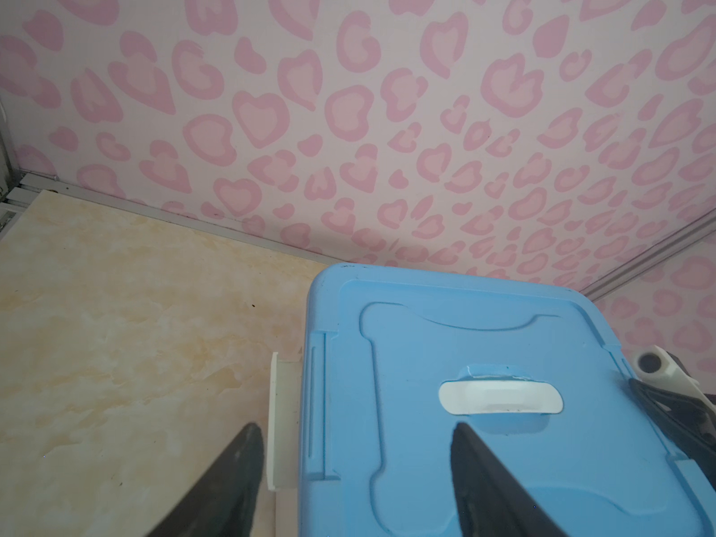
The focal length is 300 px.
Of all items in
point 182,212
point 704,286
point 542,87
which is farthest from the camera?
point 704,286

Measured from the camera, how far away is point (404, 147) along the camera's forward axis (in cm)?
46.5

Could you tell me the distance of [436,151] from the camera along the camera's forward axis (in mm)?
475

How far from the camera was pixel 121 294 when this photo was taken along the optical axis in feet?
1.212

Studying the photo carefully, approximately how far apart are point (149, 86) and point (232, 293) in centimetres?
26.4

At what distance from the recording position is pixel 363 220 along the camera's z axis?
0.557m

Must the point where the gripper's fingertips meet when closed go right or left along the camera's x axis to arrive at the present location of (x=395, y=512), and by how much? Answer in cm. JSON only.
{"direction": "right", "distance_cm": 2.8}

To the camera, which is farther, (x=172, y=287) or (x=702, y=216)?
(x=702, y=216)

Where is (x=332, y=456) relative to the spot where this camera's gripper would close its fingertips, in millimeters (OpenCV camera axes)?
(-17, 76, 122)

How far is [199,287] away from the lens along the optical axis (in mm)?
422

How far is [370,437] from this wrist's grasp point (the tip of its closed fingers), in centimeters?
15.7

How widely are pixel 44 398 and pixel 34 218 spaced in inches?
8.76

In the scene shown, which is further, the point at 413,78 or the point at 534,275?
the point at 534,275

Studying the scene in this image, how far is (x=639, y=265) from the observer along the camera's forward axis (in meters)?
0.740

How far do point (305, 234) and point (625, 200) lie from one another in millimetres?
639

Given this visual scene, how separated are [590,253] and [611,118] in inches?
13.54

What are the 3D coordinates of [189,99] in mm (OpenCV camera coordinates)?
(-214, -201, 377)

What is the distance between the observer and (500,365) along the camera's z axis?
0.954 ft

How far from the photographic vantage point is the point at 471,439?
0.082 meters

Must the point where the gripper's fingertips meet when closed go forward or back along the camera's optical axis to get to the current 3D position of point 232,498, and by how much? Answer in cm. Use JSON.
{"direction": "back", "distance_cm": 2.3}

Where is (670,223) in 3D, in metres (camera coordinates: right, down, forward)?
(0.691, -0.093, 0.670)

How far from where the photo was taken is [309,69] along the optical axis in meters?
0.373

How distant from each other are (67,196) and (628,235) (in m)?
1.058

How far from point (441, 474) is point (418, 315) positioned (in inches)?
4.99

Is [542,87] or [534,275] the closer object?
[542,87]

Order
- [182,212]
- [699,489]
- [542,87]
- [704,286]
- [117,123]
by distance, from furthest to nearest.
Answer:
[704,286] > [182,212] > [542,87] > [117,123] > [699,489]

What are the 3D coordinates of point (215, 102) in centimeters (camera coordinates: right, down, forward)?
(-18.4, -20.1, 38.4)
